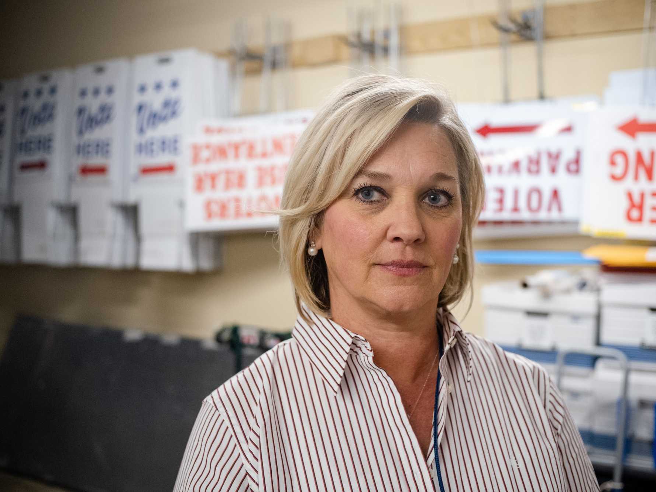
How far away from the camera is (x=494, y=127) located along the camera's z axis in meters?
2.52

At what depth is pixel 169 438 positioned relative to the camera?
2.87m

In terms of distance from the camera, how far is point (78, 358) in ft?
11.2

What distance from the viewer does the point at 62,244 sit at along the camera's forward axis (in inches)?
143

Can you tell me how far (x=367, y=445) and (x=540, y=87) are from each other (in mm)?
2059

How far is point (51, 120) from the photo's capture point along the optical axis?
363 centimetres

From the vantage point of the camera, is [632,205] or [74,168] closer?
[632,205]

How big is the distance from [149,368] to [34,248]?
1231 mm

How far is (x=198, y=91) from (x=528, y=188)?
1748 mm

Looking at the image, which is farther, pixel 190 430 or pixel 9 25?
pixel 9 25

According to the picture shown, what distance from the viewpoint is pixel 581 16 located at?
8.26 feet

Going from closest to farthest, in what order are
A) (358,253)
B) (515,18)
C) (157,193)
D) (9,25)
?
(358,253)
(515,18)
(157,193)
(9,25)

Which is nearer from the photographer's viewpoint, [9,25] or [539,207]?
[539,207]

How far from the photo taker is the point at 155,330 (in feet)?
12.1

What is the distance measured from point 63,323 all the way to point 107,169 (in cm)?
98

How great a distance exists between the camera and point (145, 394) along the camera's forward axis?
305cm

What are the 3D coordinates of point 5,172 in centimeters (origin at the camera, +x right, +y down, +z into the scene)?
(-205, -47, 382)

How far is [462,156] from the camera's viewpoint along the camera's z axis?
1145 millimetres

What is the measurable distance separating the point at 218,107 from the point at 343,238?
2.41m

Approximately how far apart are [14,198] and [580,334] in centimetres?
336

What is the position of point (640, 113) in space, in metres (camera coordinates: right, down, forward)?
(1.14, -0.48, 2.17)

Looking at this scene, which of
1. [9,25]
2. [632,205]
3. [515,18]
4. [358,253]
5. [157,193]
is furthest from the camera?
[9,25]

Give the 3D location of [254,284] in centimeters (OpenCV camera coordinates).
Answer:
(-41, 21, 334)
